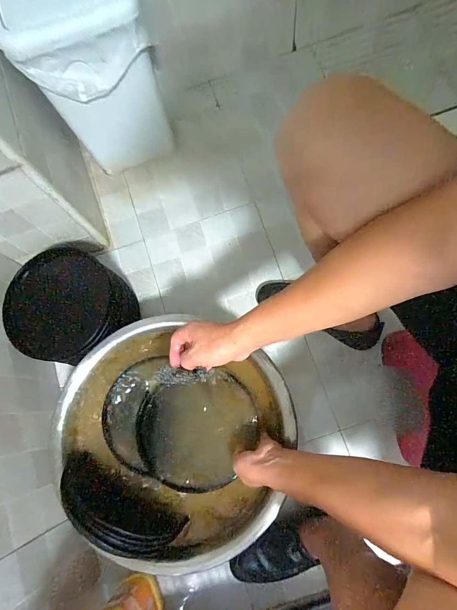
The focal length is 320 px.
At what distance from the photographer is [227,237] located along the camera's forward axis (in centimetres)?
85.3

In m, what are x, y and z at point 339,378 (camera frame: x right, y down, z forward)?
(0.262, 0.181, 0.729)

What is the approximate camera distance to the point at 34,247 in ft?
2.74

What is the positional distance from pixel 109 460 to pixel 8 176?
21.57 inches

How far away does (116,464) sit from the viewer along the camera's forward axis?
59.4cm

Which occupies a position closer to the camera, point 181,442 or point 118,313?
point 181,442

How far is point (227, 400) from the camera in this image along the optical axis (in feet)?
1.99

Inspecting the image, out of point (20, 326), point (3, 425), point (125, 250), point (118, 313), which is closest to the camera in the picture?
point (3, 425)

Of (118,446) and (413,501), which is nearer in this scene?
(413,501)

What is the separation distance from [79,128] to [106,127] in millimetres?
58

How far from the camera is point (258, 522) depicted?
53.5cm

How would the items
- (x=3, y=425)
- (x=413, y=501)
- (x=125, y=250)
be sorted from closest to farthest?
(x=413, y=501) → (x=3, y=425) → (x=125, y=250)

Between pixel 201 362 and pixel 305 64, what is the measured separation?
77.0 centimetres

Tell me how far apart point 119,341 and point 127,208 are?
39.4 cm

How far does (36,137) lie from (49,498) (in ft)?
2.83

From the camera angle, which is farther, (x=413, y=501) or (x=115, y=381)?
(x=115, y=381)

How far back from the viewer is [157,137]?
904 mm

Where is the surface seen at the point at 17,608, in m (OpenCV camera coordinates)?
(-0.324, 0.473, 0.455)

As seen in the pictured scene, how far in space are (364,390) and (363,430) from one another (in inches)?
3.53

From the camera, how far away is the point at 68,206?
0.73 meters

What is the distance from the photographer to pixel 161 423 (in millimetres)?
611

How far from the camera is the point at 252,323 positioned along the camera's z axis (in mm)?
433

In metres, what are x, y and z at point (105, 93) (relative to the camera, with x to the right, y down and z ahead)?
(-0.244, -0.410, 0.743)
